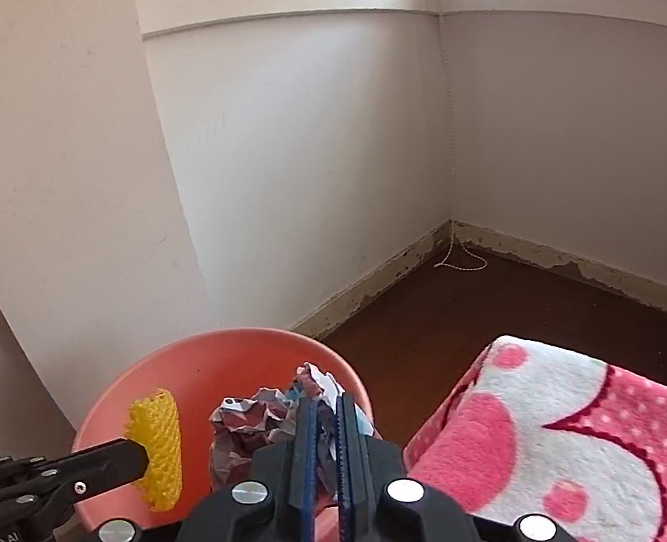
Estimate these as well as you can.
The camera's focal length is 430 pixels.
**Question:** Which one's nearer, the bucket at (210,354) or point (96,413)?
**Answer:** Point (96,413).

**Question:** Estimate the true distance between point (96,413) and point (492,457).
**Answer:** Approx. 11.8 inches.

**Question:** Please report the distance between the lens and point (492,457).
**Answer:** Approx. 9.9 inches.

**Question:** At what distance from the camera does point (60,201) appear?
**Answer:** Approx. 16.6 inches.

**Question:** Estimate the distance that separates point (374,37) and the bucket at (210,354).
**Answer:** Approx. 38.1 inches.

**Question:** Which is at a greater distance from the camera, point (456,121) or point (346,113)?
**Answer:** Point (456,121).

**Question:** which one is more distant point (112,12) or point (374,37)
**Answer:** Point (374,37).

